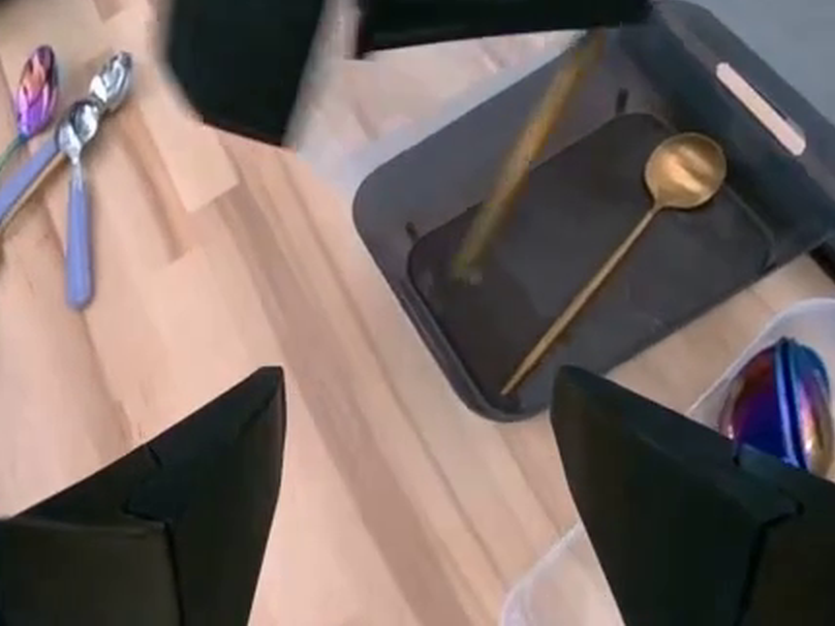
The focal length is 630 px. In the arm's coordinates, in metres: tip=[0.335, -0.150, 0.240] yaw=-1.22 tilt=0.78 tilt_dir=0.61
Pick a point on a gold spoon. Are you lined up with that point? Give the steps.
Gold spoon: at (686, 167)
Where the gripper would land if lowered vertically: (503, 486)
Gap right in the picture ≈ 0.114 m
Gap up in the picture ≈ 0.161 m
Picture right, in the arm's axes = (cos(yaw), sin(yaw)) = (cos(-1.22), sin(-1.22)) = (0.344, -0.939)
Picture up, in the arm's axes = (-sin(yaw), cos(yaw)) = (0.939, 0.344)
Move = gap right * picture right + gap up * picture up = 0.114 * (0.344, -0.939) + 0.161 * (0.939, 0.344) = (0.190, -0.052) m
New position = tip + move = (0.335, -0.150) + (0.190, -0.052) = (0.525, -0.202) m
Distance to move = sqrt(0.190^2 + (-0.052)^2) = 0.197 m
Lined up (within 0.02 m)? 0.197 >= 0.02, so no
